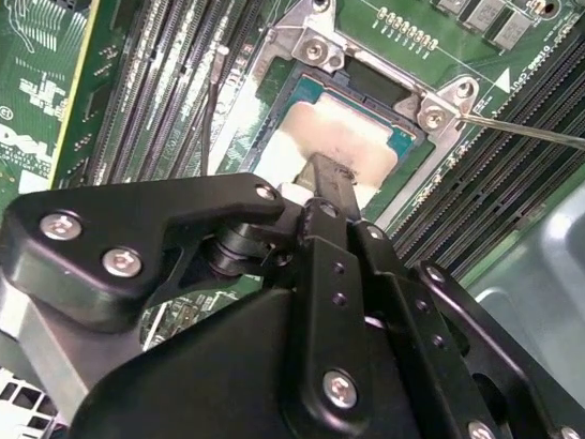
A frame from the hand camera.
| the point at (125, 208) camera range | 3 inches |
| the point at (0, 79) camera range | 6 inches |
| the point at (303, 97) camera range | 6 inches |
| the point at (420, 207) camera range | 7 inches |
| the point at (470, 127) camera range | 6 inches |
| the point at (257, 303) camera range | 3 inches |
| dist the point at (0, 79) to the point at (125, 208) | 4 inches |
